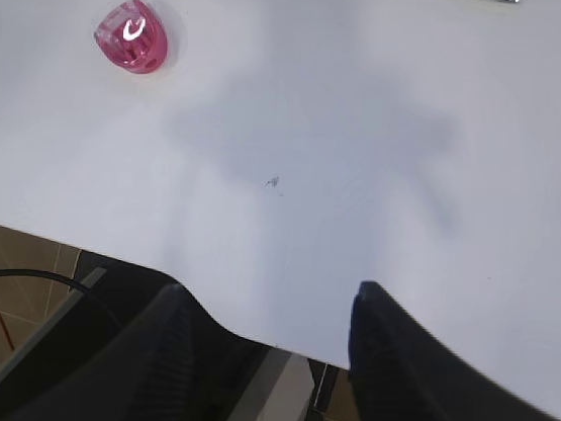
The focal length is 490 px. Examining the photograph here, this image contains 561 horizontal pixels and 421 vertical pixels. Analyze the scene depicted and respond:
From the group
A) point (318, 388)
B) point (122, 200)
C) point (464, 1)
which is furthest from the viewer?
point (318, 388)

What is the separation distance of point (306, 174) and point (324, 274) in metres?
0.06

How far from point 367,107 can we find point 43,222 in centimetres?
22.1

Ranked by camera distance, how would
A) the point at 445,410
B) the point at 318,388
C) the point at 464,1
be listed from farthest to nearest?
the point at 318,388
the point at 464,1
the point at 445,410

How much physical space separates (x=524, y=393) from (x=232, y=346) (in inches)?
21.11

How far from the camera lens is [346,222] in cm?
29.5

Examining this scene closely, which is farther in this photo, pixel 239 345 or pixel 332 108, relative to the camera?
pixel 239 345

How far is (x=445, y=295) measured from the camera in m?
0.29

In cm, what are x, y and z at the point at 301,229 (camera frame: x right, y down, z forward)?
(1.3, 1.1, 30.0)

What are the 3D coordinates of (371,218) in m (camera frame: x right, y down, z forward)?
(0.053, 0.004, 0.293)

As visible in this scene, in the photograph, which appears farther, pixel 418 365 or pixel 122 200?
pixel 122 200

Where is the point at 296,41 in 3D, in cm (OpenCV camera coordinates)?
(1.0, -10.1, 29.5)

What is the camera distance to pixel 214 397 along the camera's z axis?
2.341 feet

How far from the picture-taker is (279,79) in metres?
0.30

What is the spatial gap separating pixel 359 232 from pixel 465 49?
119 millimetres

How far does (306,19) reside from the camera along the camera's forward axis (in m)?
0.29

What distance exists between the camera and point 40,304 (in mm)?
1153

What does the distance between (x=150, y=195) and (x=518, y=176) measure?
0.22 m

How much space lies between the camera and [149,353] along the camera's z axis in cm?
8.6

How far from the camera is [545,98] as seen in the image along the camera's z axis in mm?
274

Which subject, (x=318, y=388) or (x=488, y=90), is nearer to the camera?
(x=488, y=90)

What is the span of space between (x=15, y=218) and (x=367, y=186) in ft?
0.76

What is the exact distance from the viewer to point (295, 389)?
2.838 ft
